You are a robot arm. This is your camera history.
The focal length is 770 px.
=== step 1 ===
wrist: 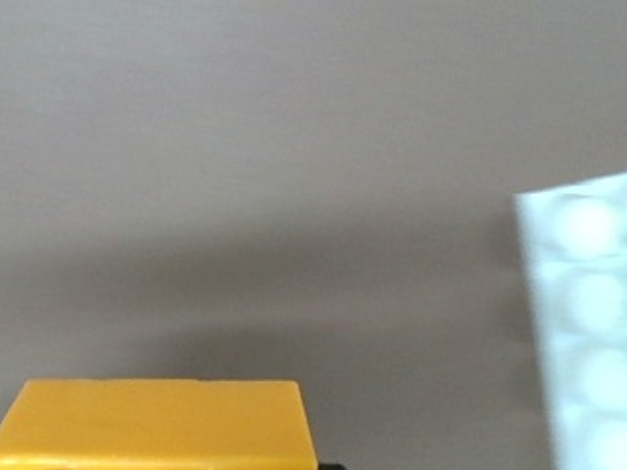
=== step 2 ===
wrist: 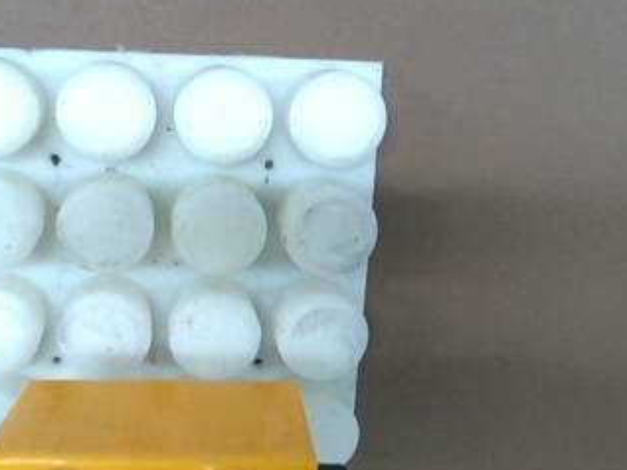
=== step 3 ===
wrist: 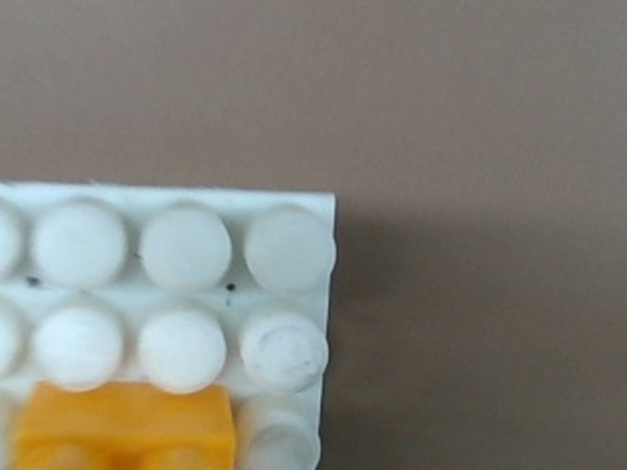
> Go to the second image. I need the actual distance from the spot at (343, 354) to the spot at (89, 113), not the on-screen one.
It's about 100 mm.
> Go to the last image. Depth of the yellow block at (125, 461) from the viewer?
That's 211 mm.
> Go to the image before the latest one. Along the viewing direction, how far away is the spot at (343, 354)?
Close to 227 mm.
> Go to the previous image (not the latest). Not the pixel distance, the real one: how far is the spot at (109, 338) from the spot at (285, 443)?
88 mm
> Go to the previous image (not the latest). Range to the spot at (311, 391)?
Around 239 mm.
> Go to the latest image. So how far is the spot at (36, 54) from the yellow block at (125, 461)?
About 124 mm, straight-line.
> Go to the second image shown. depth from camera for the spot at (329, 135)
212 mm.
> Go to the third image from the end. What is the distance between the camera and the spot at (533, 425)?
Estimated at 353 mm.
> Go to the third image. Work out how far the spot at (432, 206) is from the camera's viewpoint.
257 mm, roughly.
